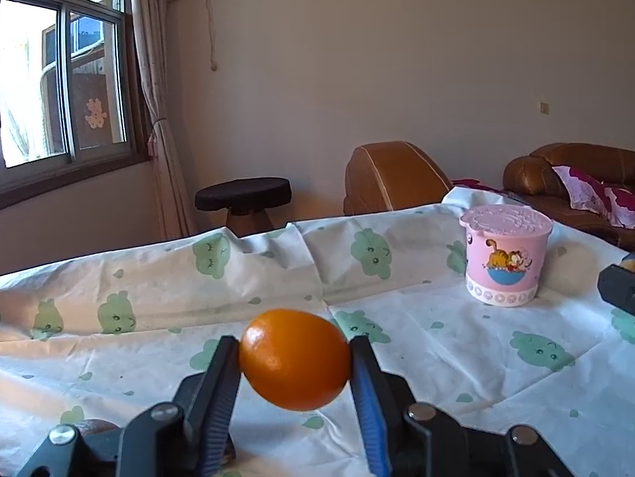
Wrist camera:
1.6 centimeters wide hole, the wrinkled orange fruit seen at [295, 357] pass or not
(Y/N) -> N
quick check: the wrinkled orange fruit seen at [295, 357] or the stool seen at [247, 197] closer to cam? -> The wrinkled orange fruit
What distance is there between the pink tin box seen at [505, 235] and the wrinkled orange fruit seen at [295, 357] (centimeters)? A rough figure will do. -> 27 centimeters
